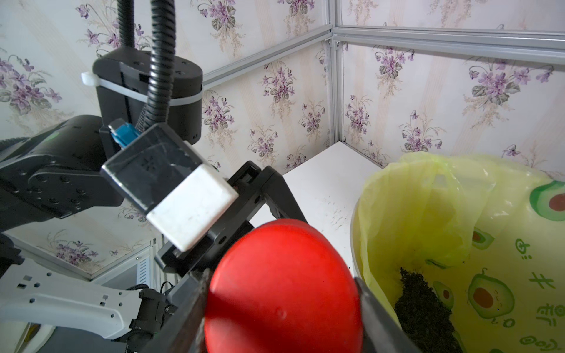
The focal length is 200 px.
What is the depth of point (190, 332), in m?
0.072
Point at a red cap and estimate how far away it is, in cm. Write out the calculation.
Position in the image: (283, 297)
Endpoints: (209, 286), (355, 286)
Apparent size = 355 − 209 = 146 px
Physical size ≈ 6.0 cm
Distance from the camera = focal length × physical size / apparent size = 200 × 6.0 / 146 = 8.2 cm
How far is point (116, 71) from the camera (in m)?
0.133
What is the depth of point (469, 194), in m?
0.269
